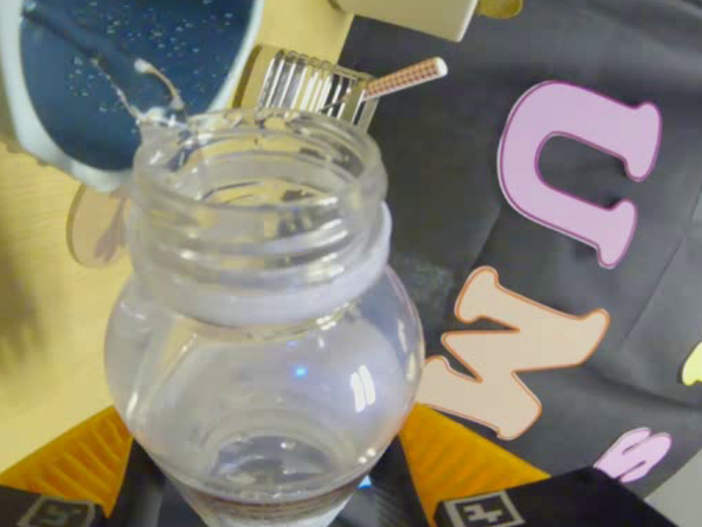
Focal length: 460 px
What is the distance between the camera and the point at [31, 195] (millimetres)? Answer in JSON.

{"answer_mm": 190}

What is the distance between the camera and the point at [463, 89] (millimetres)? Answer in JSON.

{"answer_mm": 757}

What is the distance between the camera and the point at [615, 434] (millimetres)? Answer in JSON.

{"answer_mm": 893}

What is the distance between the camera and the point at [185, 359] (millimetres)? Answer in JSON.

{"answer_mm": 81}

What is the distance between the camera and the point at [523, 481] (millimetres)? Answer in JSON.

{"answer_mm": 93}

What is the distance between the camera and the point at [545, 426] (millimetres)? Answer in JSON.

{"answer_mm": 892}

